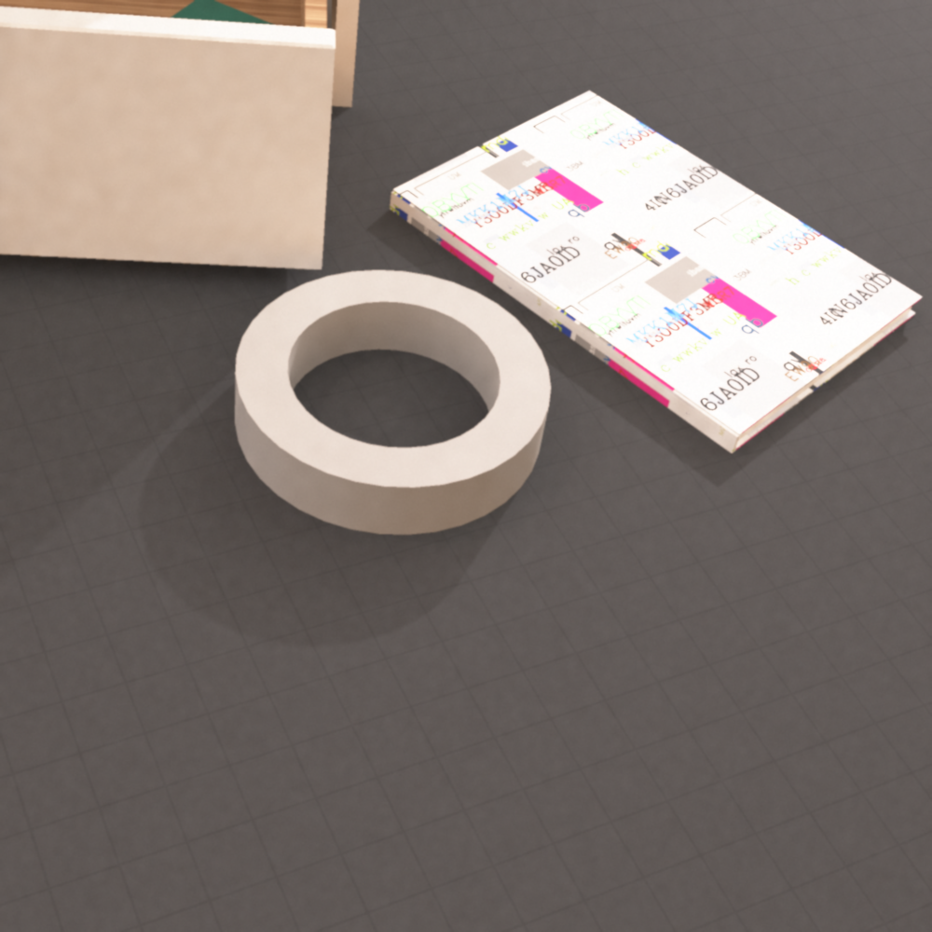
Question: Please determine how far apart the point at (437, 115) and the book @ (658, 265) are. Give it in meters.
Answer: 0.141 m

Question: is the book @ (658, 265) more distant from the lens than the point at (239, 760)
Answer: yes

Question: how far is it the point at (259, 672) to the point at (239, 760)
Give it in meters.
Answer: 0.033 m

Question: Which has more distance from the camera: the point at (24, 574) or the point at (437, 115)?
Answer: the point at (437, 115)

Question: How far back from the lens is the point at (52, 2), in meters?
Answer: 0.718 m

